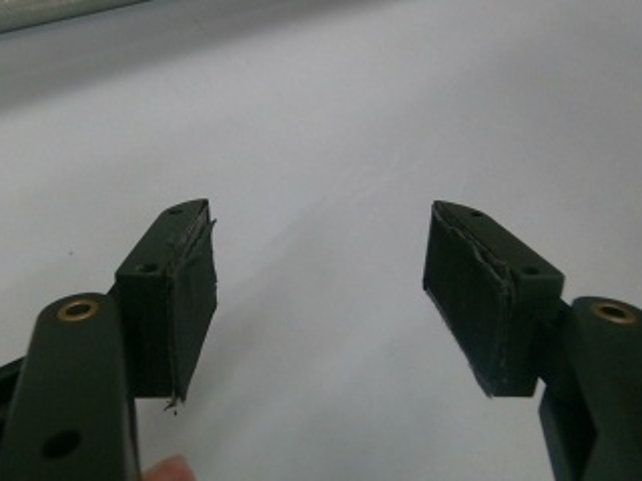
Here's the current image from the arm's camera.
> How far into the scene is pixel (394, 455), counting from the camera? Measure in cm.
It's about 13.3 cm away.
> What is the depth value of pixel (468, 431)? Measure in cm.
Depth: 14.5 cm.
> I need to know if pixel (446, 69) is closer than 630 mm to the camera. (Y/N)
Y
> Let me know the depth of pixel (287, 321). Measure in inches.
5.7 in or so.
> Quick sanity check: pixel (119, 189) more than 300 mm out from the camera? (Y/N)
N
